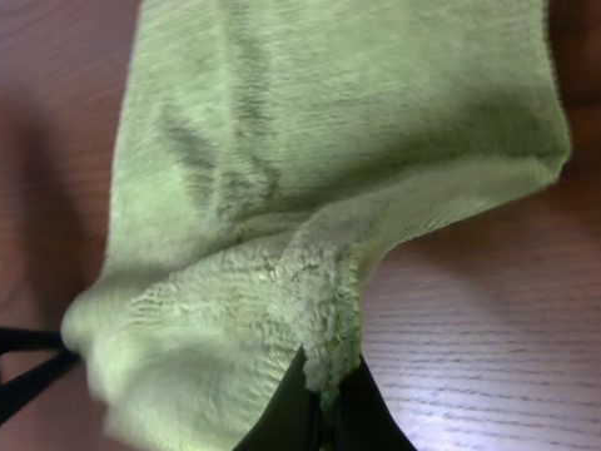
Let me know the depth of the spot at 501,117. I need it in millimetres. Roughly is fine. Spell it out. One hundred forty-five millimetres.
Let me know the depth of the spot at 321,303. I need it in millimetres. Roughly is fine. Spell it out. Eighty-six millimetres.
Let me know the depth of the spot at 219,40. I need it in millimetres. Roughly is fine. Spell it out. Two hundred eleven millimetres.
